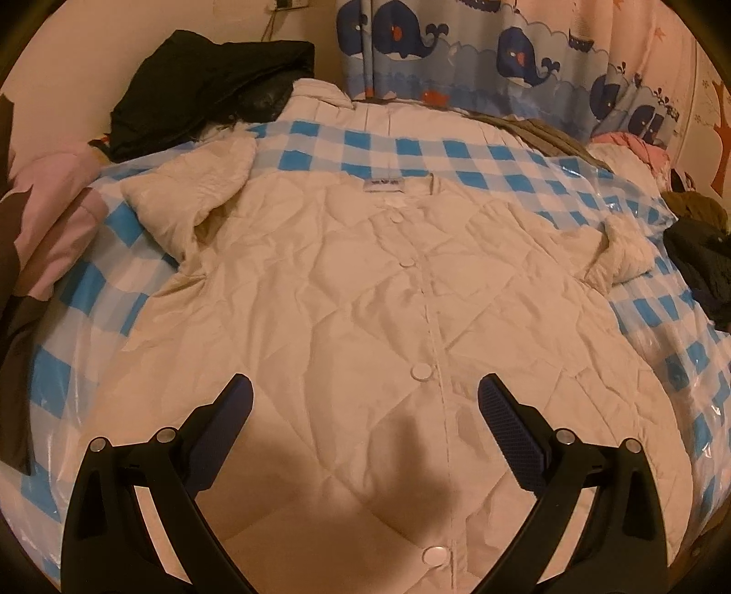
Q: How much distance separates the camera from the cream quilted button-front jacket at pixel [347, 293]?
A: I'd estimate 250 mm.
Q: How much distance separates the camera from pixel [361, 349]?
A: I'd estimate 209 mm.
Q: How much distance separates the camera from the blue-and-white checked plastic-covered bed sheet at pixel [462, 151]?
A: I'd estimate 529 mm.
